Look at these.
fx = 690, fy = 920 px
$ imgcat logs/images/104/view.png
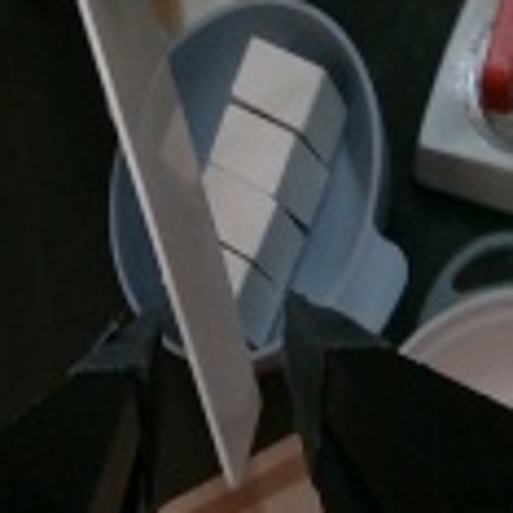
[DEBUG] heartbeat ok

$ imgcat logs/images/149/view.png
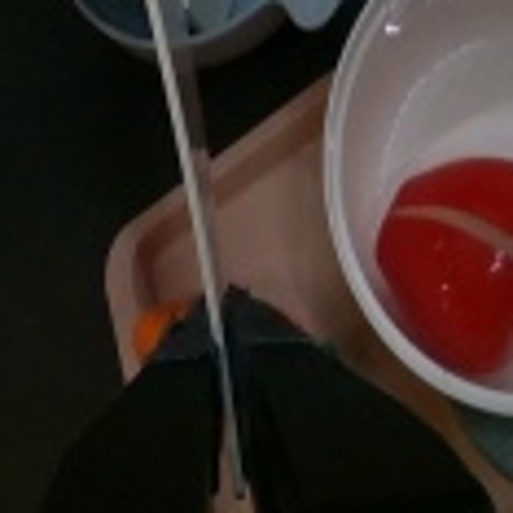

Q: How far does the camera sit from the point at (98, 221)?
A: 29.4 centimetres
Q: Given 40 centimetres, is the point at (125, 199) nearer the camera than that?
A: yes
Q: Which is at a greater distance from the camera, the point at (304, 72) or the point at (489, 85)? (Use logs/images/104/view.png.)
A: the point at (304, 72)
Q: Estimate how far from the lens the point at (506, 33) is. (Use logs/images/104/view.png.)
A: 21.8 centimetres
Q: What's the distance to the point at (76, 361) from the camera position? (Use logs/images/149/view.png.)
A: 29.0 centimetres
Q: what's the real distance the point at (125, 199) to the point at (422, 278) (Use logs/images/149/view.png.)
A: 12.8 centimetres
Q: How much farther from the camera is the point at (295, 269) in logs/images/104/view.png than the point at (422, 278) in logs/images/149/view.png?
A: 6.2 centimetres
